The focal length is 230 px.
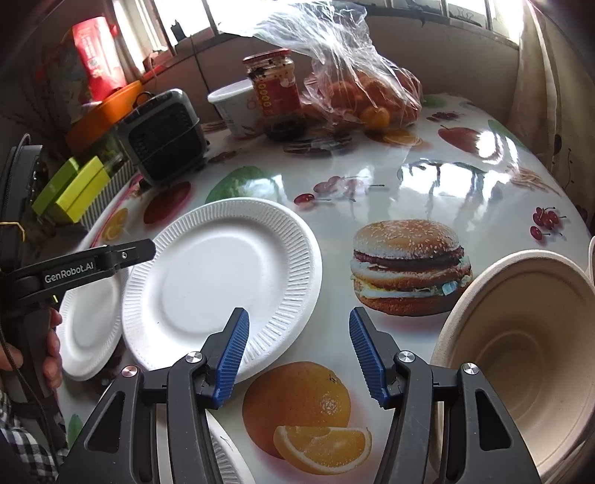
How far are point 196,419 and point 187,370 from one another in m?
0.023

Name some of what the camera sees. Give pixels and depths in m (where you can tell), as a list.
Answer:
- beige bowl (521, 357)
- glossy white tablecloth (409, 194): 0.189 m

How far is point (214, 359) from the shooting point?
0.076 m

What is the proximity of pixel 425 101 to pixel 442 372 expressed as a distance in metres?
0.483

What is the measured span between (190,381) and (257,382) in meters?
0.073

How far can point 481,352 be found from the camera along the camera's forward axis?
0.312 feet

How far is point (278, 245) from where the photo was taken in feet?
0.597

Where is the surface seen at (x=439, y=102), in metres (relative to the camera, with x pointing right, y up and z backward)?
(0.281, 0.296, -0.312)

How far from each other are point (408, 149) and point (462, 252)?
0.504 ft

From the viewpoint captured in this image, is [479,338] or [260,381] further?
[260,381]

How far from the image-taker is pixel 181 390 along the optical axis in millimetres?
57

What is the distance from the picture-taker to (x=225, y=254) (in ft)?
0.629

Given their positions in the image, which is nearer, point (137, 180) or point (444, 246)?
point (444, 246)

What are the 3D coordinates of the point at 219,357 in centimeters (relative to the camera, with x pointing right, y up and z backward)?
(-3.0, -3.9, -7.7)

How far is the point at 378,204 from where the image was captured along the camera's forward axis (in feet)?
0.620

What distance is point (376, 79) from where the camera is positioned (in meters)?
0.234

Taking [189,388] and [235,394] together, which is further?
[235,394]

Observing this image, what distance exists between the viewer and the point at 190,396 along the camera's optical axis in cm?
5.5
